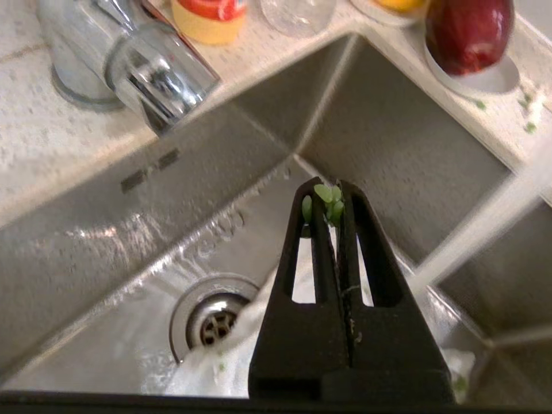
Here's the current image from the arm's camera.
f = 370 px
Can you tell if point (165, 282) is more than 13 inches away from the camera?
Yes.
Point (22, 175) — depth, in inches?
8.3
Tell me how far it is between point (230, 152) and the steel sink at (386, 144). In inches, please.
7.5
